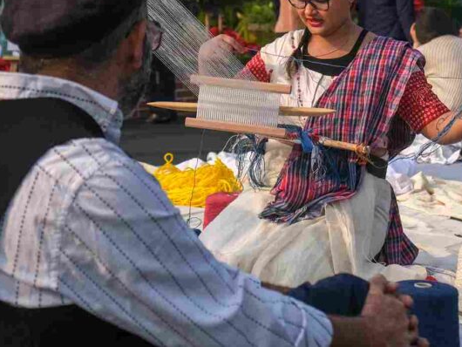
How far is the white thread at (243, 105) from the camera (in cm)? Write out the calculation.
Edges: (197, 101), (279, 110)
True size ≈ 26.7 cm
Size in pixels = sqrt((279 - 197)^2 + (110 - 101)^2) = 82 px
Focal length ≈ 1100 px
Distance = focal length * true size / size in pixels = 1100 * 26.7 / 82 = 358.2 cm
